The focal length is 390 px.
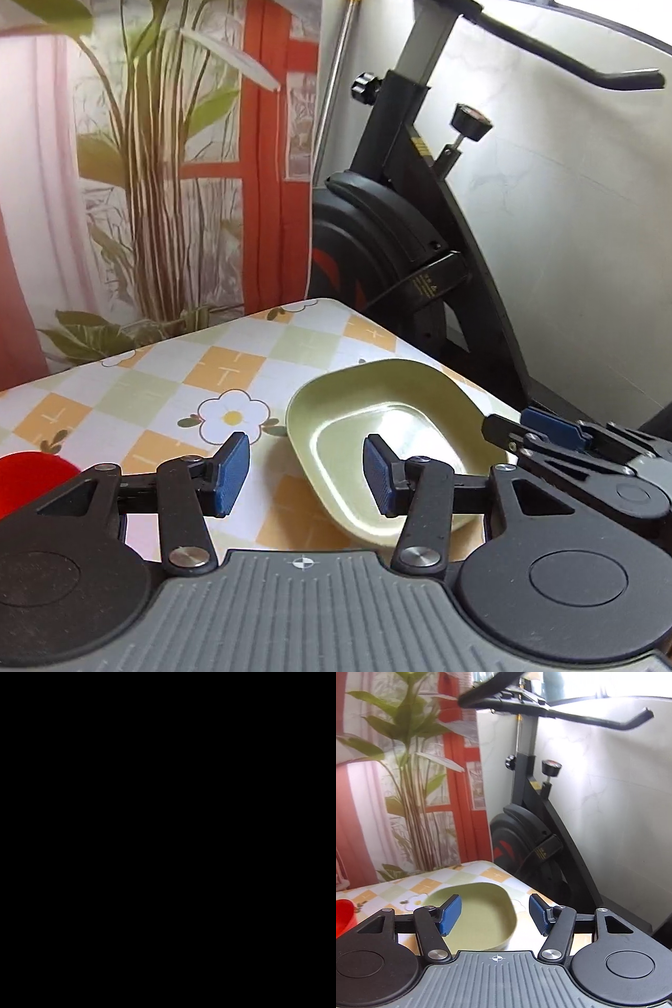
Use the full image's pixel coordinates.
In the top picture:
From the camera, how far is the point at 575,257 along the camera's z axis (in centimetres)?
64.7

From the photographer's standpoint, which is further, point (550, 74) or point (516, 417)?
point (550, 74)

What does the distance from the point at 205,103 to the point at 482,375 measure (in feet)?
1.711

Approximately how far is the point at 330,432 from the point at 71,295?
1.114 feet

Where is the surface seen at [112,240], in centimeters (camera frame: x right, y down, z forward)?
(-24.9, -11.1, 38.4)

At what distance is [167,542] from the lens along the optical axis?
0.059 metres

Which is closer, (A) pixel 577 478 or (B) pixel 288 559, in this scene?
(B) pixel 288 559

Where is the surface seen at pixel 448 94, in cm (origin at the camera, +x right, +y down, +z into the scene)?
(24.3, -50.5, 68.7)

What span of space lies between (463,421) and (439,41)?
48.0cm

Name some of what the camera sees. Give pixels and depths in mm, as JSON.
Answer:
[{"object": "table", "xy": [145, 393], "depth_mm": 298}]

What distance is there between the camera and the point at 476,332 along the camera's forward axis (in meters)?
0.546

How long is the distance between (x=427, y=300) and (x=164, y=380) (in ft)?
1.225

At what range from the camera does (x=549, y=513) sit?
0.249 ft

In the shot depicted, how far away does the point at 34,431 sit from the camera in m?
0.242

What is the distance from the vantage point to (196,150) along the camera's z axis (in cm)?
39.2

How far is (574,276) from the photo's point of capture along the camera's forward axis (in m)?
0.659

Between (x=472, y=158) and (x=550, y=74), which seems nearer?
(x=550, y=74)

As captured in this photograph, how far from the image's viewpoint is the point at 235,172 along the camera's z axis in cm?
43.6
